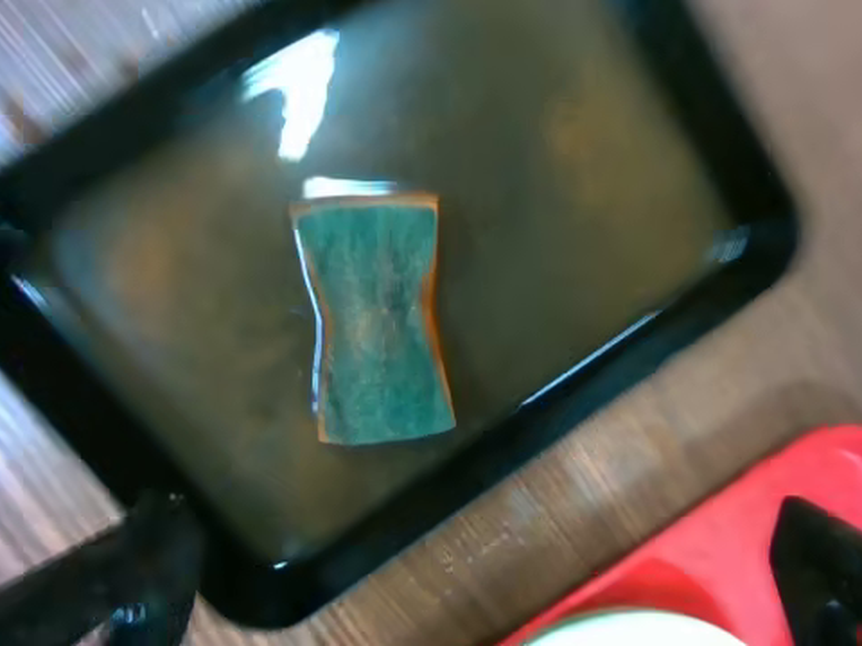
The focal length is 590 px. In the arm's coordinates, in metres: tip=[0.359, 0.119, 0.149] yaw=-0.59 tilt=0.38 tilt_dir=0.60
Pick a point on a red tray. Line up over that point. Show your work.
Red tray: pixel (695, 573)
Spot straight below the gripper: (432, 378)
Error right in the image: about 0.129 m
Error up in the image: about -0.104 m
Image right, in the arm's axes = (cos(yaw), sin(yaw)) = (cos(-0.59), sin(-0.59)) = (0.831, -0.556)
Image up, in the arm's axes = (-sin(yaw), cos(yaw)) = (0.556, 0.831)
Move = error right * image right + error up * image up = 0.129 * (0.831, -0.556) + (-0.104) * (0.556, 0.831) = (0.049, -0.158) m
Goal = tip + move = (0.359, 0.119) + (0.049, -0.158) = (0.408, -0.039) m
Distance to move = sqrt(0.049^2 + (-0.158)^2) = 0.165 m
Lined up before the move (within 0.02 m)? 0.165 >= 0.02, so no
